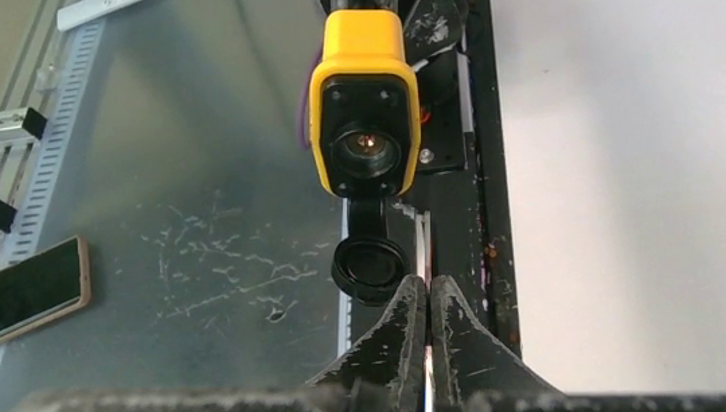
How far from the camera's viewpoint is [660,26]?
56.1cm

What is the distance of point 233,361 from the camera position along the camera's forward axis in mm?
515

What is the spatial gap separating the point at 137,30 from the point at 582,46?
546 mm

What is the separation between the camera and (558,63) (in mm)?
573

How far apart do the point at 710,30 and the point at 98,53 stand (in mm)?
711

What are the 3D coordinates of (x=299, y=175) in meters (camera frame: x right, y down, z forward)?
(-0.062, -0.030, 0.591)

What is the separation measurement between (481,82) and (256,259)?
11.21 inches

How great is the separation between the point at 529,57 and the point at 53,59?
598mm

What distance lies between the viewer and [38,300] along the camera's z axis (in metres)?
0.59

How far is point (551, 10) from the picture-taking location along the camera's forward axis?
1.994ft

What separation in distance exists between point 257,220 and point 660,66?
423mm

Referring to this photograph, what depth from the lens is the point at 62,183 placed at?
0.68m

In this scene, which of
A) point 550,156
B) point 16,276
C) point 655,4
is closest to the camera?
point 550,156

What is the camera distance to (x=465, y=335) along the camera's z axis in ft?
0.32

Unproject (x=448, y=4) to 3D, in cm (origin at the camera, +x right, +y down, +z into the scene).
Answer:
(7.1, -16.4, 47.1)

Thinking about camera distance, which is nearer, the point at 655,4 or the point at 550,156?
the point at 550,156

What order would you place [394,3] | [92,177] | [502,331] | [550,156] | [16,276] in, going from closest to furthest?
1. [394,3]
2. [502,331]
3. [550,156]
4. [16,276]
5. [92,177]

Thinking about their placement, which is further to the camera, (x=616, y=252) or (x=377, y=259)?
(x=616, y=252)

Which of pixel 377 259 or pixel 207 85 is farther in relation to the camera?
pixel 207 85

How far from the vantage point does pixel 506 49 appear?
599mm

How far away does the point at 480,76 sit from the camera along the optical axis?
59.2 cm

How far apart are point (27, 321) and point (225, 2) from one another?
42.8 centimetres

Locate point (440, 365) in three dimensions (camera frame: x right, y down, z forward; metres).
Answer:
(0.012, 0.024, 0.087)
